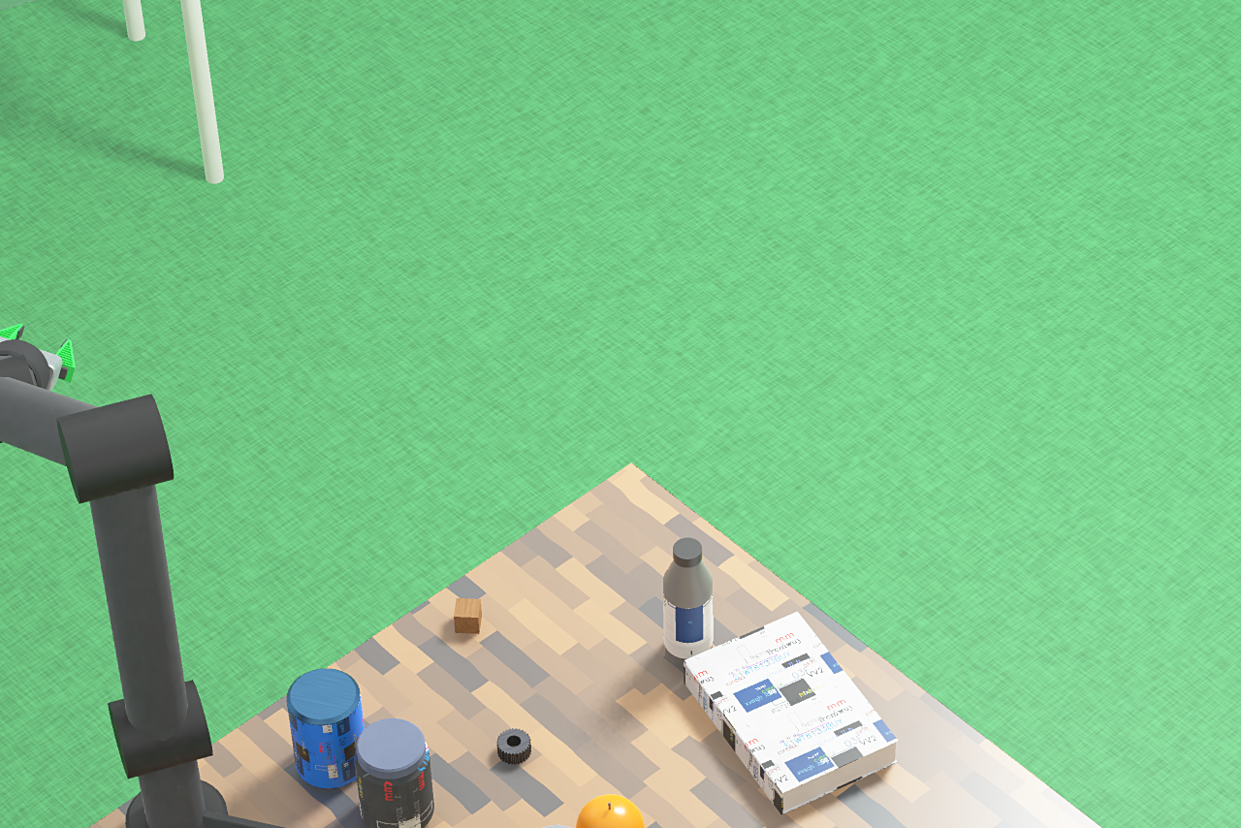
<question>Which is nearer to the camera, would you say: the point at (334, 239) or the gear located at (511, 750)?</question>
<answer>Looks like the gear located at (511, 750).</answer>
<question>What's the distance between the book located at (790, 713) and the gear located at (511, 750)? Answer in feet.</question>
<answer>Approximately 0.9 feet.</answer>
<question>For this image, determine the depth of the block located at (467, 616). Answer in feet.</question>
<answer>Maybe 11.8 feet.</answer>
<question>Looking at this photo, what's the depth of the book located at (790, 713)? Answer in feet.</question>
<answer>It's about 11.4 feet away.</answer>
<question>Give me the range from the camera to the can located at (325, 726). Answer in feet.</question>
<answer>Depth: 11.1 feet.</answer>
